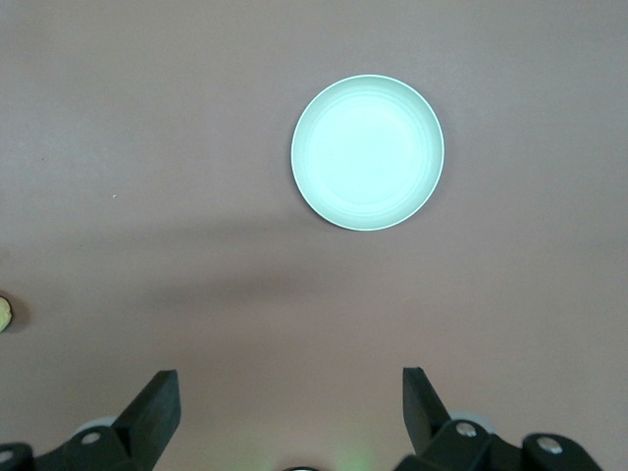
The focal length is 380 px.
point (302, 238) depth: 60.5 cm
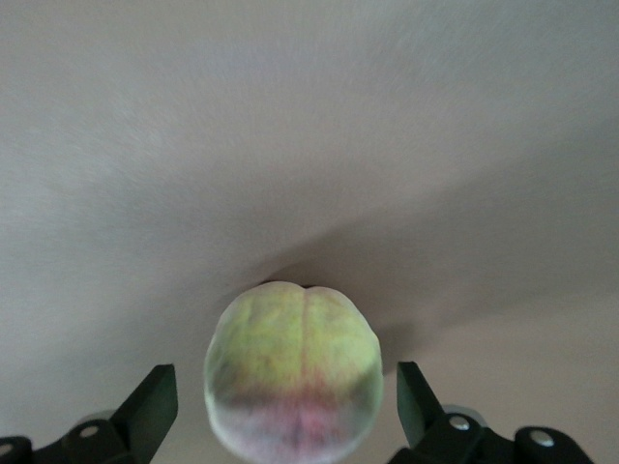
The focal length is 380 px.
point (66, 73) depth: 15.1 cm
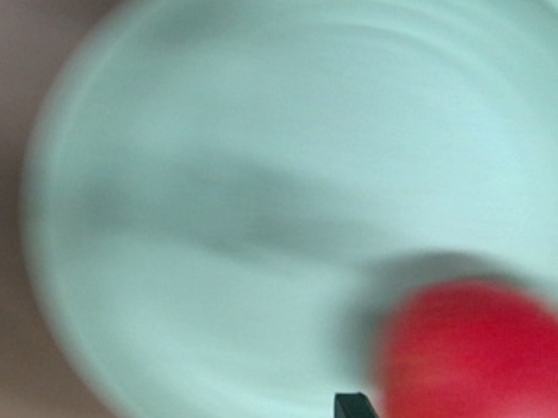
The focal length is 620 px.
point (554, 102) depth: 22.1 cm
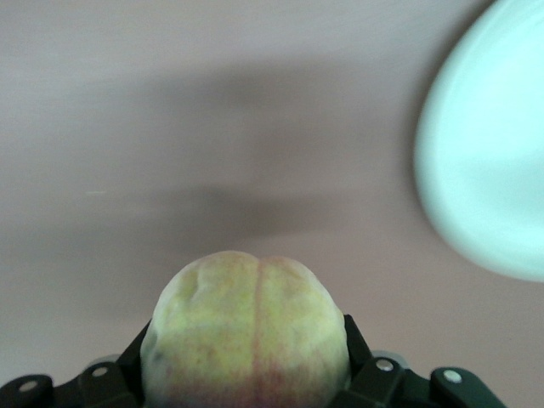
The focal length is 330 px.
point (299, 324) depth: 11.3 cm
